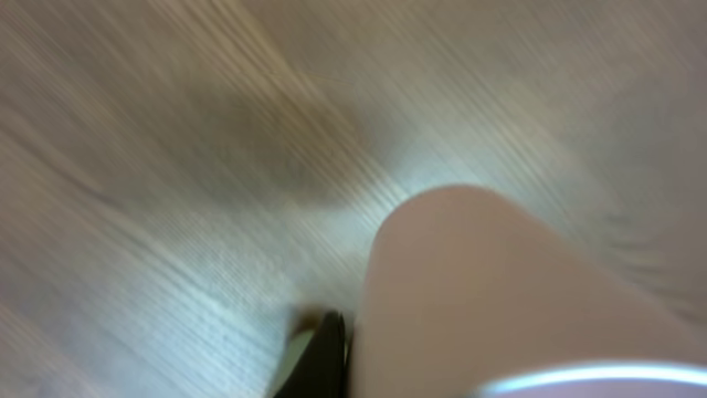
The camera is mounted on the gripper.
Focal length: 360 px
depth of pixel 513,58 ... 0.263 meters
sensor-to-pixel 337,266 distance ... 0.281 meters
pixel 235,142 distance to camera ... 0.259 meters
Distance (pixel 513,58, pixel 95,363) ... 0.398 meters
